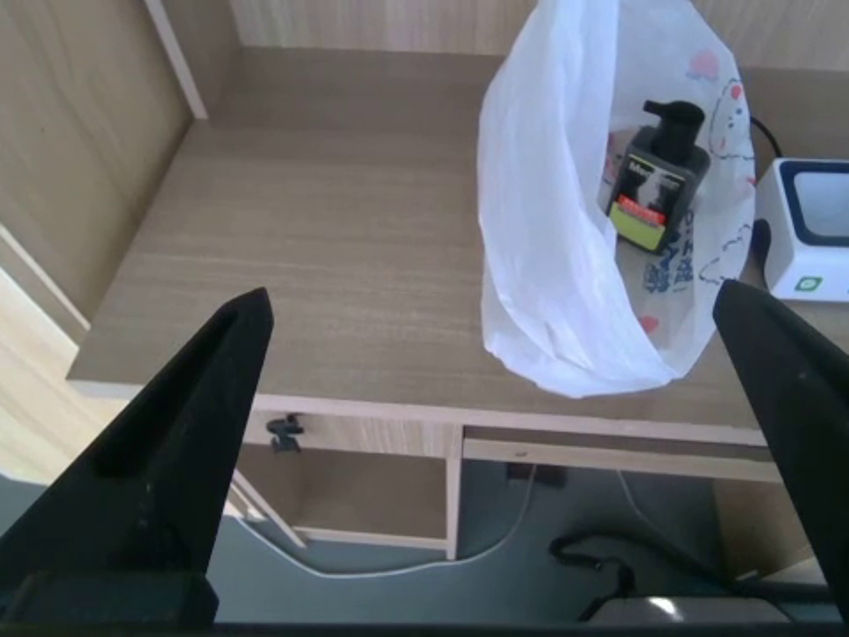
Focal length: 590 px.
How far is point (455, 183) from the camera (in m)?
0.588
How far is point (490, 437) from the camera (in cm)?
53.5
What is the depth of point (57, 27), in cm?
46.3
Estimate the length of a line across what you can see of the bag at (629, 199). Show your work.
Physical size: about 21.3 cm
Edges: (480, 199), (752, 199)
Size in the image = 752 - 480 = 272 px
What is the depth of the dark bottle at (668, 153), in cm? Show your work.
Physical size: about 12.7 cm
Edges: (633, 243), (689, 103)
Size in the image = sqrt((689 - 633)^2 + (243 - 103)^2) = 151 px
Depth = focal length * physical size / size in the image = 590 * 12.7 / 151 = 49.6 cm
